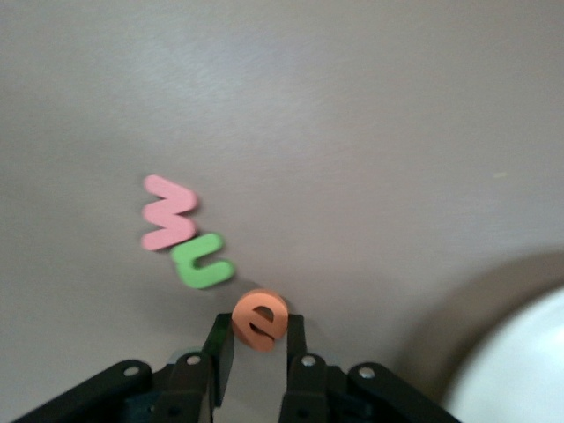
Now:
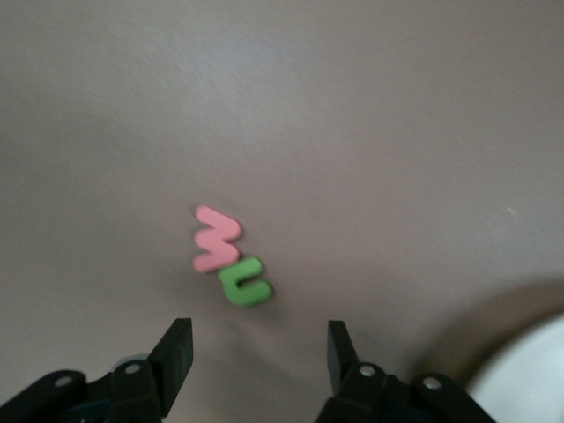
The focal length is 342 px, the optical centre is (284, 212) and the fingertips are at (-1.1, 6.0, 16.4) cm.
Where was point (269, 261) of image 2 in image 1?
[230, 237]
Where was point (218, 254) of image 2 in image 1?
[170, 229]
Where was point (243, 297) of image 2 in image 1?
[200, 278]
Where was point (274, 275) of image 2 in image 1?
[236, 252]
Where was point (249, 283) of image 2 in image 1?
[208, 262]
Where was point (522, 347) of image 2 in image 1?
[516, 327]
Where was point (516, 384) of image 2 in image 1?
[506, 374]
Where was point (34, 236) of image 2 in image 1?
out of view
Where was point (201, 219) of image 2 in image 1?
[150, 190]
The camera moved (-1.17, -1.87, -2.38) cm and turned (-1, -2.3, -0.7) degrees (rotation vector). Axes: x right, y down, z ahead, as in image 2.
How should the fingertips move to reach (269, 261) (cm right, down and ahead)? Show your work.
Match in image 1: (230, 237)
Lens distortion: small
With the camera's turn undone = (230, 237) rotated by (1, 2.3, 0.7) degrees = (244, 230)
Shift in y = 230 - 261 = -31 px
Pixels from centre = 230 - 212 = 18 px
Depth = (focal length · move down - pixels from centre · move ahead) / shift = (342 · (-1.87) - 18 · (-2.38)) / (-31) = (-639.54 - (-42.84)) / (-31) = -596.7 / (-31) = 19.2 cm
Right of the camera = (x - centre x) · depth / focal length = (269 - 284) · 19.2 / 342 = -0.8 cm
Down from the camera = (y - centre y) · depth / focal length = (261 - 212) · 19.2 / 342 = 2.8 cm
Offset = (right, down, depth) - fingertips = (-0.8, 2.8, 19.2) - (-1.1, 6.0, 16.4) = (0.3, -3.2, 2.8) cm
Between the fingers? no
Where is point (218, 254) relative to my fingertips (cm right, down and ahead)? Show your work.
Match in image 1: (170, 229)
Lens distortion: small
With the camera's turn undone = (170, 229) rotated by (1, 2.3, 0.7) degrees = (185, 222)
Shift in x = 185 - 218 = -33 px
Pixels from centre = 185 - 284 = -99 px
Depth = (focal length · move right - pixels from centre · move ahead) / shift = (342 · (-1.17) - (-99) · (-2.38)) / (-33) = (-400.14 - 235.62) / (-33) = -635.76 / (-33) = 19.3 cm
Right of the camera = (x - centre x) · depth / focal length = (218 - 284) · 19.3 / 342 = -3.7 cm
Down from the camera = (y - centre y) · depth / focal length = (254 - 212) · 19.3 / 342 = 2.4 cm
Offset = (right, down, depth) - fingertips = (-3.7, 2.4, 19.3) - (-1.1, 6.0, 16.4) = (-2.6, -3.6, 2.9) cm
Between the fingers? no
